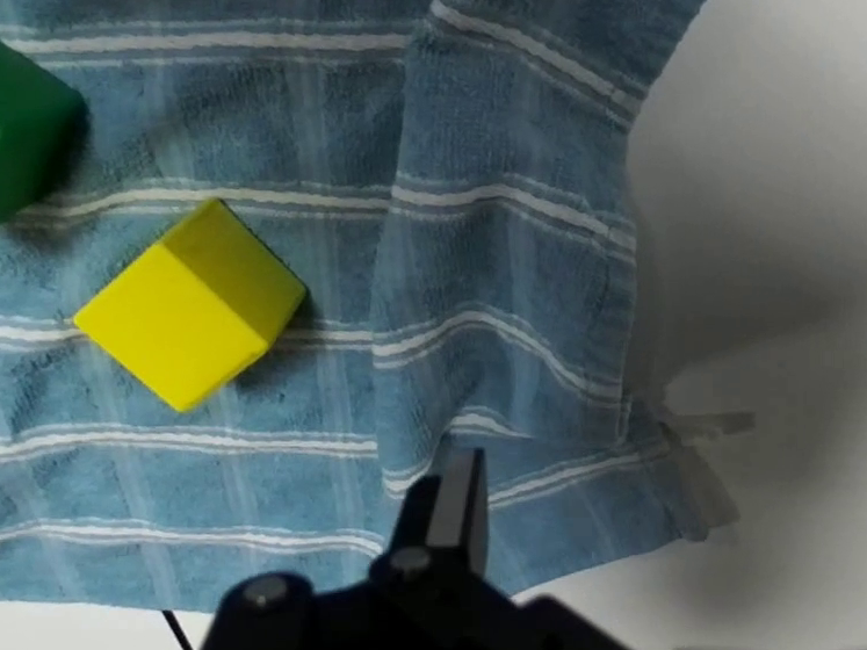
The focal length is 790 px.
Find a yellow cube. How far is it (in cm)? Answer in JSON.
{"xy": [186, 318], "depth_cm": 27.5}
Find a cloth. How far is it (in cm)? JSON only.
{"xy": [336, 55], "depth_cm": 27.2}
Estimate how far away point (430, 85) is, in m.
0.244
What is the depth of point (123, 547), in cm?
40.0
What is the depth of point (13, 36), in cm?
27.4
